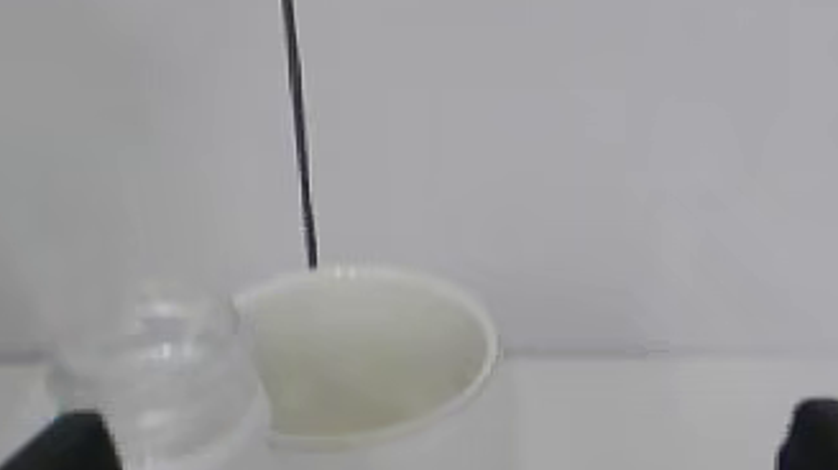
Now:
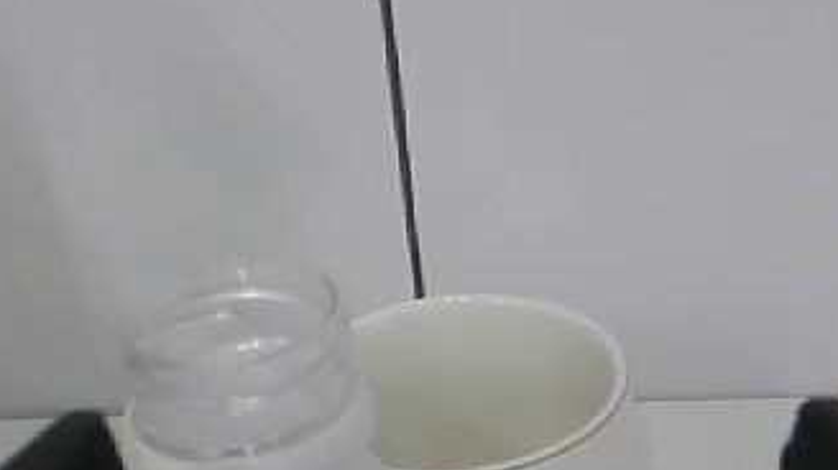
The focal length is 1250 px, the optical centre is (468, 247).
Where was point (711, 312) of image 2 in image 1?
[583, 282]
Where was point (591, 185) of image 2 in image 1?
[476, 162]
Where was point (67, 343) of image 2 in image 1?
out of view
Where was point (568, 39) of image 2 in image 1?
[458, 27]
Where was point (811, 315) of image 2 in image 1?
[673, 287]
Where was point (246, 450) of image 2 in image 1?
[157, 451]
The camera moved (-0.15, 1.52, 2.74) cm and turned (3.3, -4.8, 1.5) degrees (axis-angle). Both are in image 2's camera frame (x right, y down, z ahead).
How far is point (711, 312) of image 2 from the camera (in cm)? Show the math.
Match in image 1: (583, 282)
Lens distortion: small
Without the rotation = (583, 282) rotated by (-3.3, 4.8, -1.5) degrees = (692, 351)
Parallax in y = 351 − 312 = 39 px
Pixels from centre = 351 − 247 = 104 px
Depth = (focal length × move down − pixels from centre × move ahead) / parallax = (1250 × 1.52 − 104 × 2.74) / 39 = (1900 − 284.96) / 39 = 1615.04 / 39 = 41.4 cm
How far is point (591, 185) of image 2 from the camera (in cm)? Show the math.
Match in image 1: (476, 162)
Lens distortion: small
Without the rotation = (476, 162) rotated by (-3.3, 4.8, -1.5) degrees = (580, 232)
Parallax in y = 232 − 185 = 47 px
Pixels from centre = 232 − 247 = -15 px
Depth = (focal length × move down − pixels from centre × move ahead) / parallax = (1250 × 1.52 − (-15) × 2.74) / 47 = (1900 − (-41.1)) / 47 = 1941.1 / 47 = 41.3 cm
